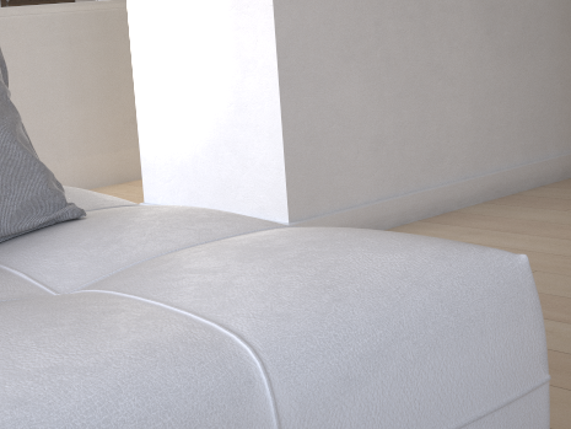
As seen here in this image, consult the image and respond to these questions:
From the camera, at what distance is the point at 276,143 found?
3333mm

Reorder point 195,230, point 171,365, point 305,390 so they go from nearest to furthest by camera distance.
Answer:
1. point 171,365
2. point 305,390
3. point 195,230

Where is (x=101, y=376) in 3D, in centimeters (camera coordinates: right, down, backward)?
(-18, 16, -107)

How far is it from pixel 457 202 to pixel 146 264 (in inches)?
99.9

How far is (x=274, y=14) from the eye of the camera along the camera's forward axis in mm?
3240

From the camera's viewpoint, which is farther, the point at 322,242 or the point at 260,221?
the point at 260,221

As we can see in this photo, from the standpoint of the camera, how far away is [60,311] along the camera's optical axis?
125 centimetres

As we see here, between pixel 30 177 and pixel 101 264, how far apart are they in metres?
0.25

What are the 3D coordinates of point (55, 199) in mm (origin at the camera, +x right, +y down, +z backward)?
(-370, -23, -1736)

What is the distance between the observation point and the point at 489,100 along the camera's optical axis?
4002 millimetres

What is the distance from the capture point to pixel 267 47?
3285 millimetres

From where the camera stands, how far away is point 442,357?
1350mm

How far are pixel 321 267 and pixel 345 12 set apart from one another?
2.19 meters

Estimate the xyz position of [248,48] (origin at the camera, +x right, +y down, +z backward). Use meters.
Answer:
(-0.11, -0.51, -3.35)

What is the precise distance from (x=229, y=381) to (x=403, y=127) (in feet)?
8.63

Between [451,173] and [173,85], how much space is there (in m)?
1.03

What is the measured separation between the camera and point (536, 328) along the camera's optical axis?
4.89 feet

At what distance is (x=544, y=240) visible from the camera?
11.0 feet

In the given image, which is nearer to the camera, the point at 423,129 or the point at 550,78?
the point at 423,129

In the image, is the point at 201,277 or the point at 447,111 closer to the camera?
the point at 201,277

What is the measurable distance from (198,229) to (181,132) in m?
2.02

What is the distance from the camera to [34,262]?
1563 mm

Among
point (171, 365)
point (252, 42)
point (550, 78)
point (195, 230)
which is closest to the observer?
point (171, 365)
